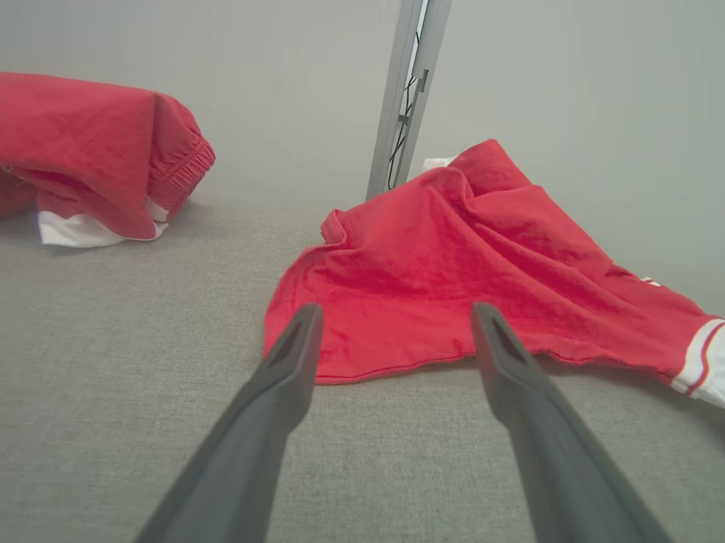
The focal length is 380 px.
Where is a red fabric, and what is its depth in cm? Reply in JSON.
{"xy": [75, 145], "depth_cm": 22.0}
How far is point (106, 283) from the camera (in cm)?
23.5
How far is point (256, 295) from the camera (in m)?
0.253
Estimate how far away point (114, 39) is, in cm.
51.6
